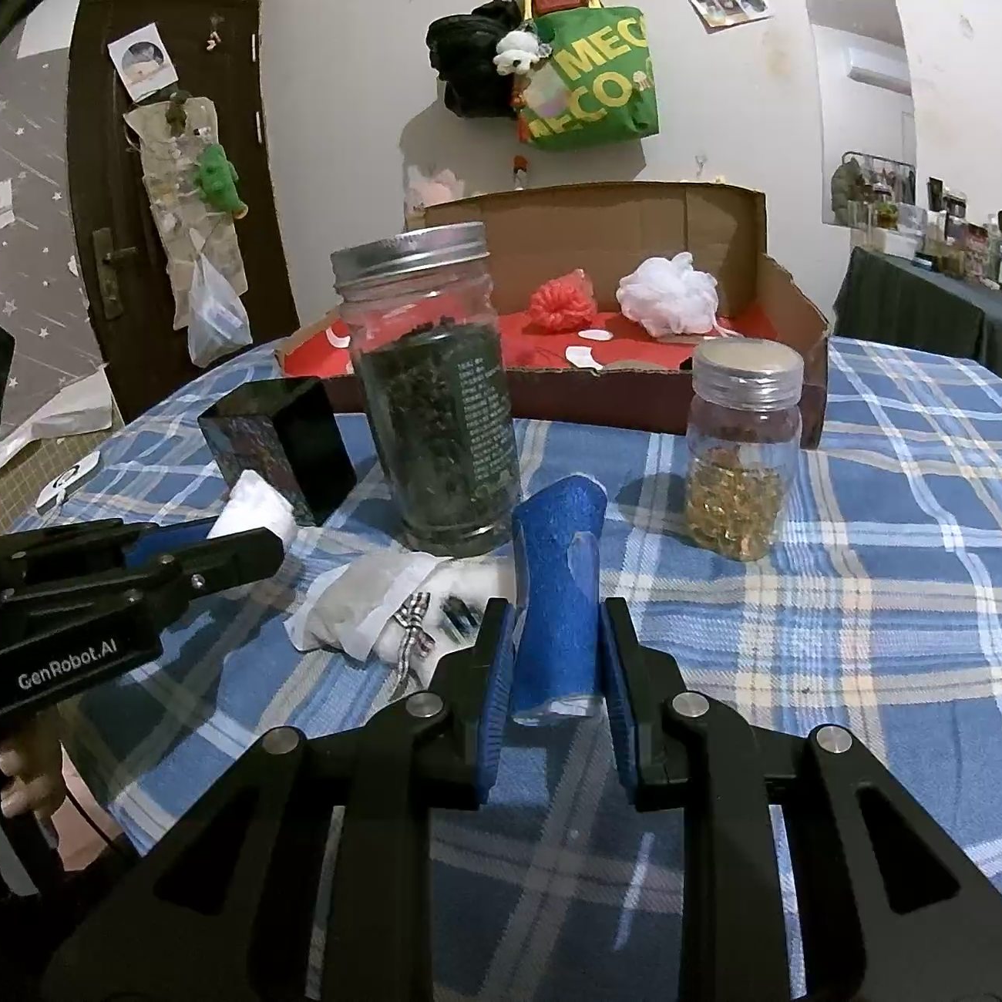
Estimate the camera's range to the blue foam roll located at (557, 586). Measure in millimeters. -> 116
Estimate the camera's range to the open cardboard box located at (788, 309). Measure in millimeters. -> 278
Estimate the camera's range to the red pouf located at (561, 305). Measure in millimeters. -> 403
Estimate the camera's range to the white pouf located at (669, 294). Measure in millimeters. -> 368
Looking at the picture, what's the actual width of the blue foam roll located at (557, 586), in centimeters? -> 2.1
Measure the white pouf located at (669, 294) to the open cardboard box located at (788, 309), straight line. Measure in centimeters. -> 11.7
